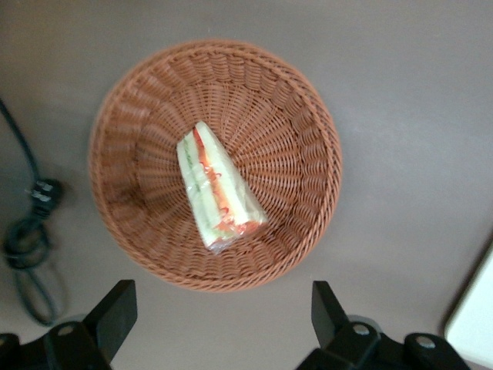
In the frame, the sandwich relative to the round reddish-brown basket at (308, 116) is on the left.
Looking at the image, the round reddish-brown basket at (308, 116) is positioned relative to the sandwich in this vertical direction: up.
